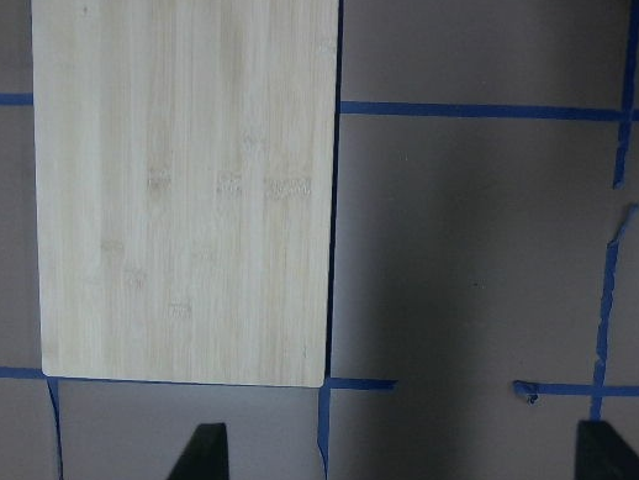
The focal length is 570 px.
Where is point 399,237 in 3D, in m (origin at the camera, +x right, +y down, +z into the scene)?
(0.067, -0.002, 0.478)

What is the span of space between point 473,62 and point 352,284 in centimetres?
20.7

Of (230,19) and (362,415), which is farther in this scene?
(362,415)

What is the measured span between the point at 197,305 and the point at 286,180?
130 millimetres

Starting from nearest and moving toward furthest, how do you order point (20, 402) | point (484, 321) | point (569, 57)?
point (569, 57) → point (484, 321) → point (20, 402)

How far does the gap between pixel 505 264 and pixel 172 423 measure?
1.059 ft

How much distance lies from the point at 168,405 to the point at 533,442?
325mm

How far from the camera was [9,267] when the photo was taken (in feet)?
1.654

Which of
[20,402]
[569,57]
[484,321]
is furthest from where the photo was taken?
[20,402]

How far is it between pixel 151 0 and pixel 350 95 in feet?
0.564

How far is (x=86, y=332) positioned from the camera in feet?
1.638

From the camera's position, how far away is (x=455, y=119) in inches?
18.08

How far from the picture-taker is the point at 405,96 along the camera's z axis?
0.459 m

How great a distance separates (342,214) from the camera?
0.480 meters

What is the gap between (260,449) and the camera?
517 mm

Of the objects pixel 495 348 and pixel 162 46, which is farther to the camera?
pixel 495 348

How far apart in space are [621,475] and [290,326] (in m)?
0.381

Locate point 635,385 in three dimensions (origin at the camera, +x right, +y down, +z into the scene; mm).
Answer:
(275, 127, 484)

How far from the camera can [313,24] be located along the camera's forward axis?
0.447 meters

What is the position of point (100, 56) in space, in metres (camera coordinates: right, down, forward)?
(-0.173, -0.146, 0.462)

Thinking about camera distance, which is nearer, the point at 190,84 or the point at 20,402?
the point at 190,84

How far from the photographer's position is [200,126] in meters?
0.464

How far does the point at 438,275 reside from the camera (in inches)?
18.93
